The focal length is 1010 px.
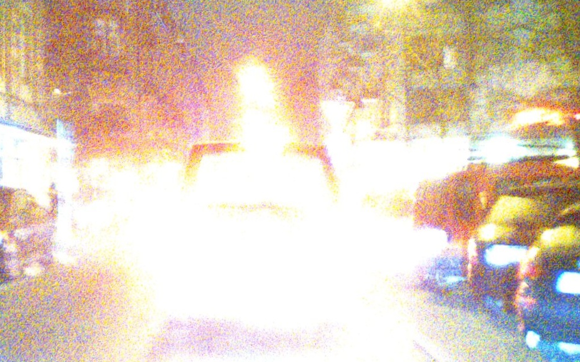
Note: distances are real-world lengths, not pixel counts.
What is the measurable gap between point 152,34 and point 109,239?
45.7m

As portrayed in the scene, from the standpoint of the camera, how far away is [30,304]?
1338 cm

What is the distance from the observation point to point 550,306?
7886 mm

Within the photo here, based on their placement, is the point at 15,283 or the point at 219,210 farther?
the point at 15,283

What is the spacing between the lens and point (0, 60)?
32.5 metres

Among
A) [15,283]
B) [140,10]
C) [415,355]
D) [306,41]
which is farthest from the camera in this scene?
[140,10]

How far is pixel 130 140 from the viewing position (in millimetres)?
61361

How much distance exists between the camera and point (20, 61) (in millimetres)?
34087

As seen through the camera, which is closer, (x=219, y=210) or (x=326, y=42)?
(x=219, y=210)

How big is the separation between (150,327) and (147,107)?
217 ft

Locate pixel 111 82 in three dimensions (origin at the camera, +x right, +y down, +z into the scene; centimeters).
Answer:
(-1086, -569, 6123)

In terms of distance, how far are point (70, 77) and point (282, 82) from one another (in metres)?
36.0

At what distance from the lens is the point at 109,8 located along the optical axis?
6016 cm

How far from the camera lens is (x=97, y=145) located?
60.6m

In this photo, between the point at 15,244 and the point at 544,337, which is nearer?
the point at 544,337

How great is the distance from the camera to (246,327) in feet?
32.1

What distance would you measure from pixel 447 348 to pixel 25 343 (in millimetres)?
4148

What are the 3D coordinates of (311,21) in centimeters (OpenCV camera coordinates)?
(57, -396, 2632)

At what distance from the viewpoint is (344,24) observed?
26407 millimetres

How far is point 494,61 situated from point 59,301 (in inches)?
1637

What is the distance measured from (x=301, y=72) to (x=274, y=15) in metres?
1.61

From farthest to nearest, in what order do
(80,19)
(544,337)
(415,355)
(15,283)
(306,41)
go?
(80,19) → (306,41) → (15,283) → (415,355) → (544,337)

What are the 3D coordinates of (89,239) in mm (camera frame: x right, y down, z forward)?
(-5696, 1580, 28548)
